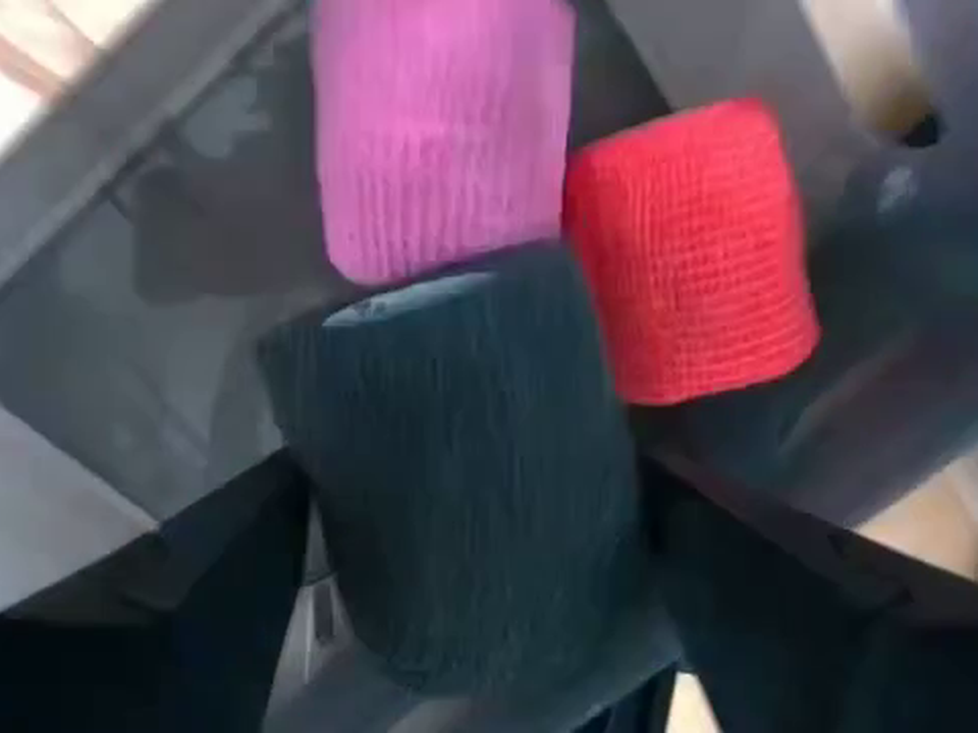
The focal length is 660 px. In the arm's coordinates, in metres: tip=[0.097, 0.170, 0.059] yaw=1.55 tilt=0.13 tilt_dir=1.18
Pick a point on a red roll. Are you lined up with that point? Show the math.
Red roll: at (695, 243)
Where the gripper would land: (480, 478)
Error right in the image ≈ 0.037 m
Error up in the image ≈ 0.036 m
Image right, in the arm's axes = (cos(yaw), sin(yaw)) = (cos(1.55), sin(1.55)) = (0.021, 1.000)
Image up, in the arm's axes = (-sin(yaw), cos(yaw)) = (-1.000, 0.021)
Move = error right * image right + error up * image up = 0.037 * (0.021, 1.000) + 0.036 * (-1.000, 0.021) = (-0.035, 0.038) m
New position = tip + move = (0.097, 0.170) + (-0.035, 0.038) = (0.062, 0.208) m
Length of the move = sqrt((-0.035)^2 + 0.038^2) = 0.052 m
Lined up (within 0.02 m)? 0.052 >= 0.02, so no
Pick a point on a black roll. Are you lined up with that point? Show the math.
Black roll: at (461, 469)
Where the gripper would land: (480, 478)
Error right in the image ≈ -0.006 m
Error up in the image ≈ 0.013 m
Image right, in the arm's axes = (cos(yaw), sin(yaw)) = (cos(1.55), sin(1.55)) = (0.021, 1.000)
Image up, in the arm's axes = (-sin(yaw), cos(yaw)) = (-1.000, 0.021)
Move = error right * image right + error up * image up = -0.006 * (0.021, 1.000) + 0.013 * (-1.000, 0.021) = (-0.013, -0.006) m
New position = tip + move = (0.097, 0.170) + (-0.013, -0.006) = (0.084, 0.164) m
Length of the move = sqrt((-0.013)^2 + (-0.006)^2) = 0.014 m
Lined up (within 0.02 m)? 0.014 < 0.02, so yes
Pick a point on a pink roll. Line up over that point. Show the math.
Pink roll: at (441, 133)
Where the gripper would land: (480, 478)
Error right in the image ≈ -0.006 m
Error up in the image ≈ 0.053 m
Image right, in the arm's axes = (cos(yaw), sin(yaw)) = (cos(1.55), sin(1.55)) = (0.021, 1.000)
Image up, in the arm's axes = (-sin(yaw), cos(yaw)) = (-1.000, 0.021)
Move = error right * image right + error up * image up = -0.006 * (0.021, 1.000) + 0.053 * (-1.000, 0.021) = (-0.053, -0.005) m
New position = tip + move = (0.097, 0.170) + (-0.053, -0.005) = (0.044, 0.165) m
Length of the move = sqrt((-0.053)^2 + (-0.005)^2) = 0.053 m
Lined up before moving (within 0.02 m)? 0.053 >= 0.02, so no
